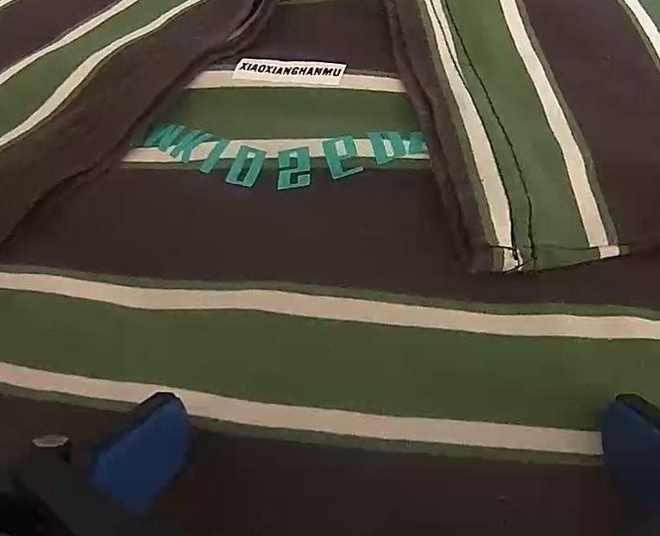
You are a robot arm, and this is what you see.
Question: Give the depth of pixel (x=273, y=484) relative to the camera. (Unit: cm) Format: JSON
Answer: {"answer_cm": 14.9}

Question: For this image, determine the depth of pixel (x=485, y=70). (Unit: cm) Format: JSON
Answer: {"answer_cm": 20.2}

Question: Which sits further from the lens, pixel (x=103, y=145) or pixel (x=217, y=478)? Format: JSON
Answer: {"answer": "pixel (x=103, y=145)"}

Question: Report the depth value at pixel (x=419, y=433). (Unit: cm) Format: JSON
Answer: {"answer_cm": 15.0}

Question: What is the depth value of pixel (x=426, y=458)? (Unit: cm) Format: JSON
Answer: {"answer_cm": 14.7}

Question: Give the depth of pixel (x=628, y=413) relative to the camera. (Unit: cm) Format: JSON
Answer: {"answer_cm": 11.5}

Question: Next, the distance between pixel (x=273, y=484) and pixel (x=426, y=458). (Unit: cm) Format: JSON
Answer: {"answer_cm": 3.7}

